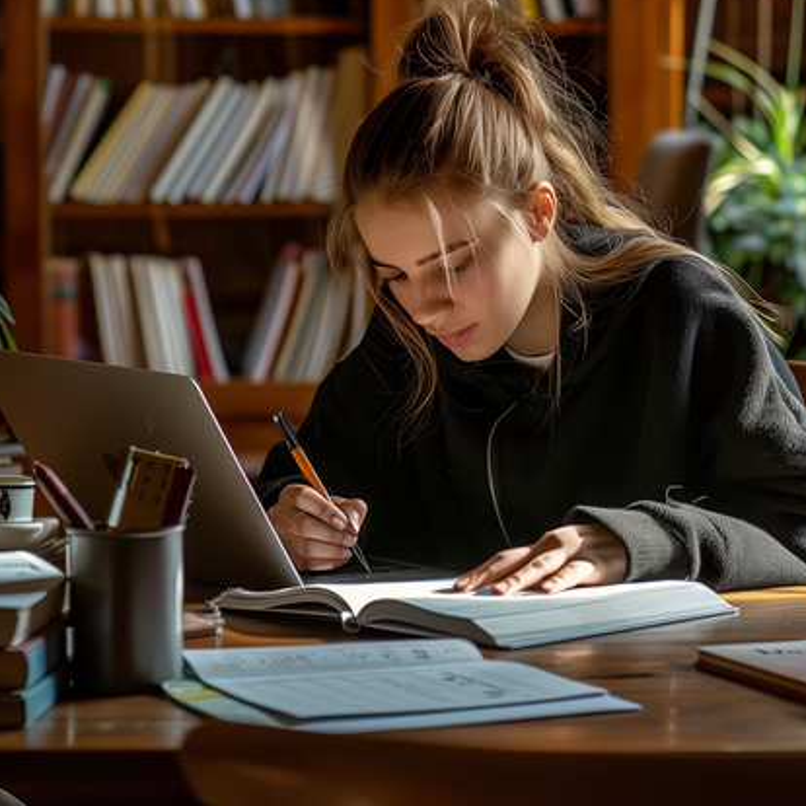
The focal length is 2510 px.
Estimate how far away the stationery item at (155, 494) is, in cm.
185.8
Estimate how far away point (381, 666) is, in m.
1.790
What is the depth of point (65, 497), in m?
1.849
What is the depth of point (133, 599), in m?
1.832
